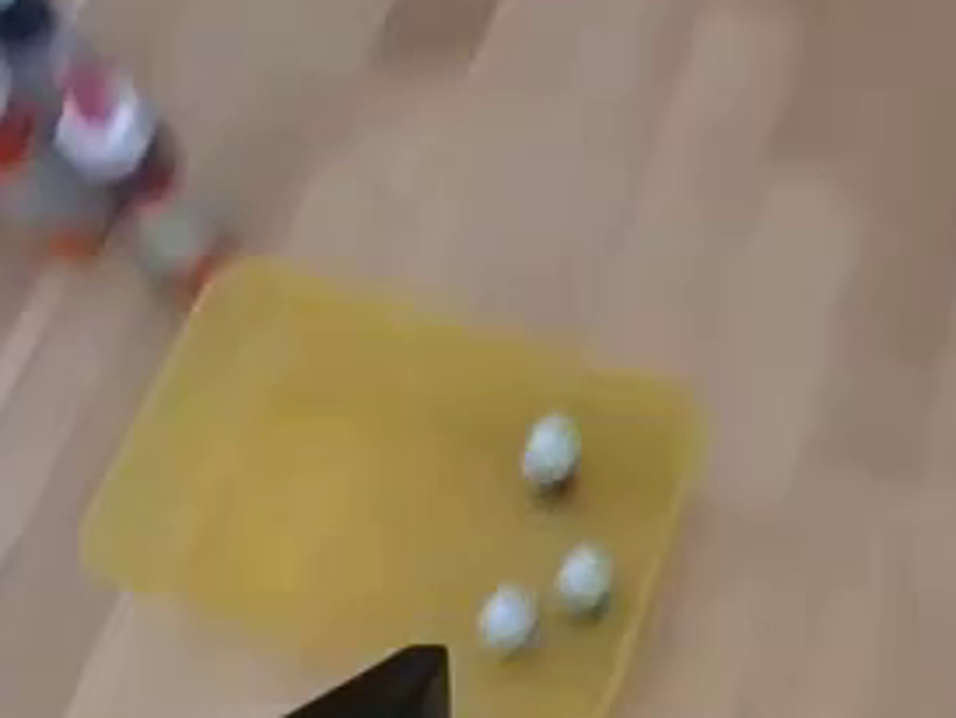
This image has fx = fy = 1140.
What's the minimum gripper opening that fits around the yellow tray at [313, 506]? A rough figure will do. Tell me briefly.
The real width of the yellow tray at [313, 506] is roughly 13 centimetres.
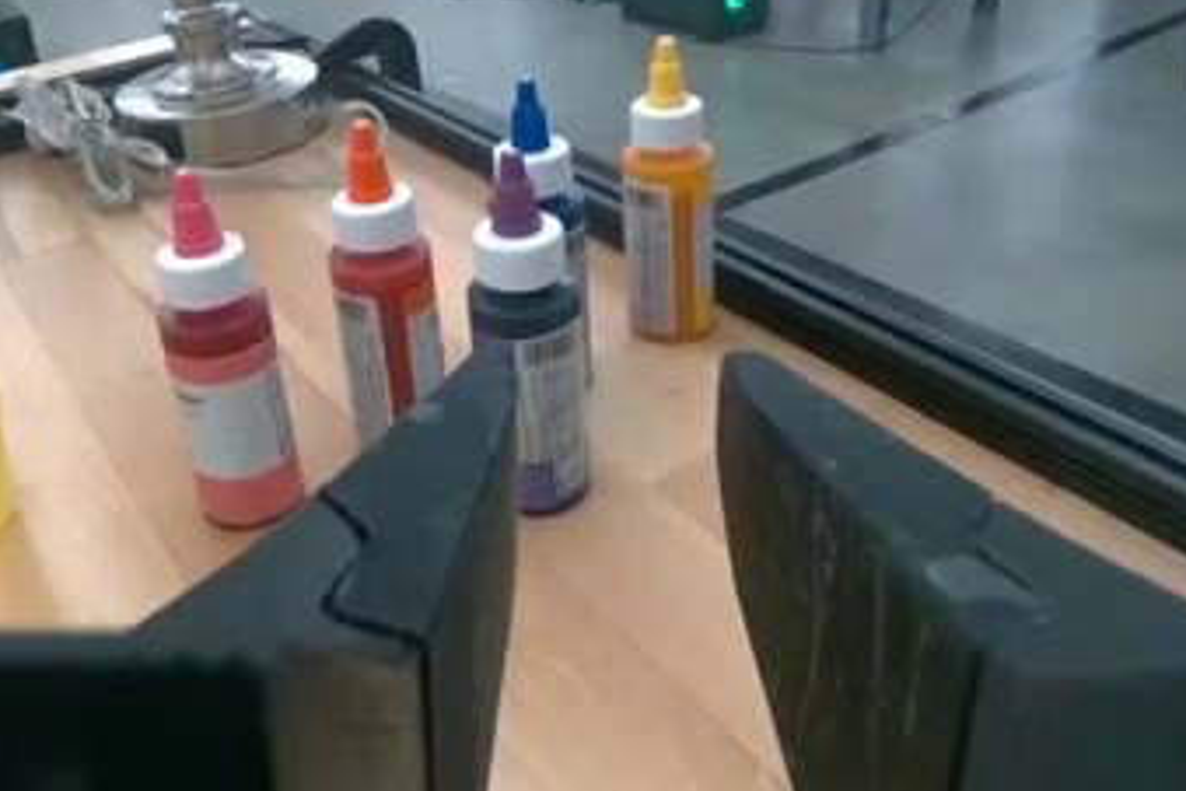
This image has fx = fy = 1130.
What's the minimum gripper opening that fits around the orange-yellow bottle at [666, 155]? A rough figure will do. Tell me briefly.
The real width of the orange-yellow bottle at [666, 155] is roughly 3 centimetres.
